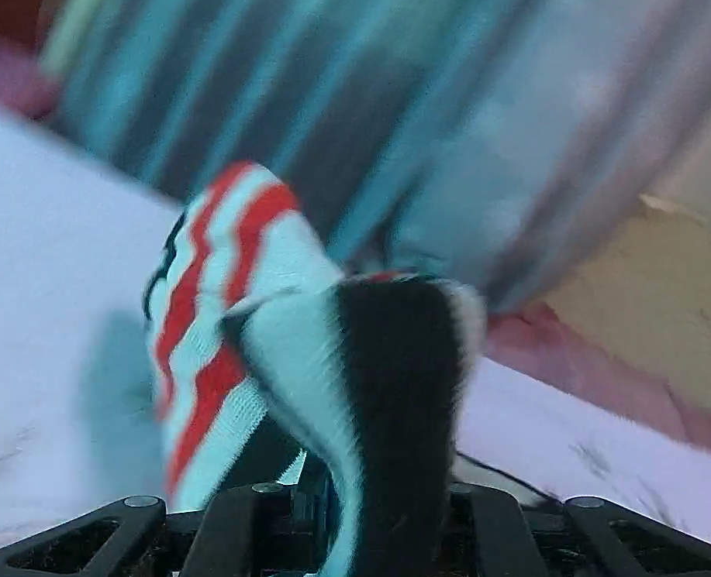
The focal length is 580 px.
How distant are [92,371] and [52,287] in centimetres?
7.4

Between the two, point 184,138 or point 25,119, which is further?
point 184,138

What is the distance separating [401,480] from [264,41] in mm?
1400

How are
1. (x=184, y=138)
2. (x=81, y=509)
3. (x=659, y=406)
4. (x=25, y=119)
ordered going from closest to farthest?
(x=81, y=509), (x=25, y=119), (x=184, y=138), (x=659, y=406)

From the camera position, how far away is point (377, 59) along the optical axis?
1.361m

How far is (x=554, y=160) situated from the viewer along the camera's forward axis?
142.9 centimetres

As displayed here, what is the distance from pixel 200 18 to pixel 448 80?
62.5 centimetres

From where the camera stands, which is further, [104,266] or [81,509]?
[104,266]

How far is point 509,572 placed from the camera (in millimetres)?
69

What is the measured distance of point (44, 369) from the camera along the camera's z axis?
0.261 m

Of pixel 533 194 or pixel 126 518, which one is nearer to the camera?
pixel 126 518

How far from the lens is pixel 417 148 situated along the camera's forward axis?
142.9 centimetres

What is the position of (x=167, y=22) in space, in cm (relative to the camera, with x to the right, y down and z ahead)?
(-46.0, -65.5, 126.3)

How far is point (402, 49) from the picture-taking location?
1356mm

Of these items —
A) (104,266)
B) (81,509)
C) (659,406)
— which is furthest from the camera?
(659,406)

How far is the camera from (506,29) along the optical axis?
1.311 metres

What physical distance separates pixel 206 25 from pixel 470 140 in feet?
2.319

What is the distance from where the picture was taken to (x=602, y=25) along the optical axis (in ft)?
4.281

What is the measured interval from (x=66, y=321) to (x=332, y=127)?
1205 mm

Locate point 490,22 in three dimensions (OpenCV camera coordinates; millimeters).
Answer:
(325, -659, 1296)

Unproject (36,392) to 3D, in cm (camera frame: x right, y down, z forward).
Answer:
(-15.4, 4.8, 24.7)

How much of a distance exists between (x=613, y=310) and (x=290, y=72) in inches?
47.95

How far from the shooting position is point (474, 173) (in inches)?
56.19
